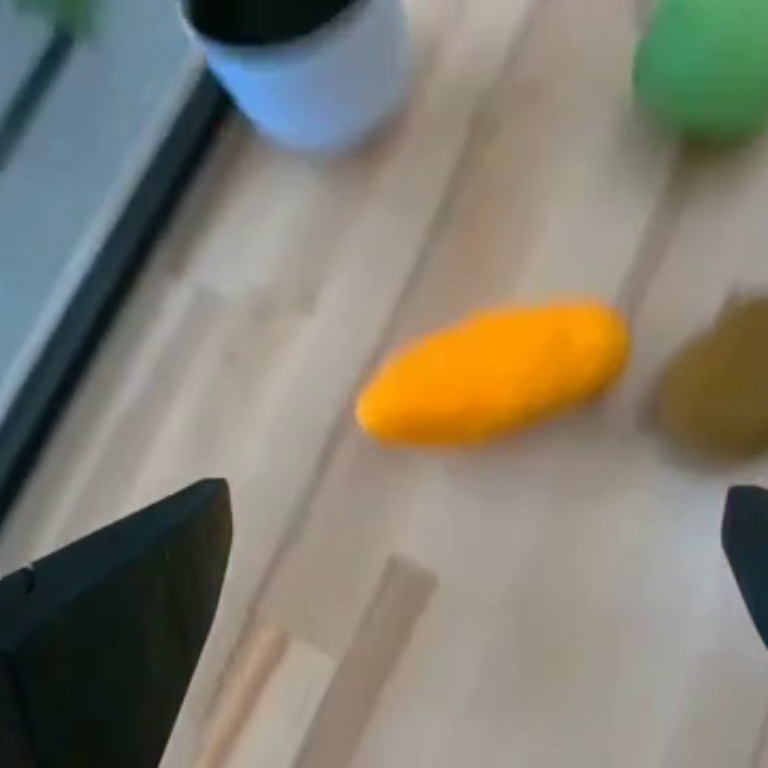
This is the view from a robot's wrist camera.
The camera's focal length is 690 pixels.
Tell me the sideways distance I'd have to cover to line up with the brown kiwi at column 754, row 378.
1: 4.5 inches right
2: 4.5 inches left
Answer: 1
What's the camera depth reading for the brown kiwi at column 754, row 378?
1: 20.8 inches
2: 10.0 inches
Answer: 2
